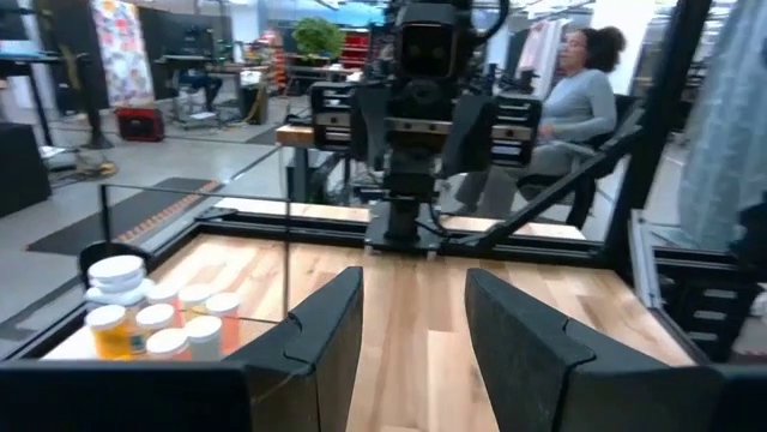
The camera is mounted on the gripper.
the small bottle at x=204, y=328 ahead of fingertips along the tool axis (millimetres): 171
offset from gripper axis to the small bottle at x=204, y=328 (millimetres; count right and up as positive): (-160, -137)
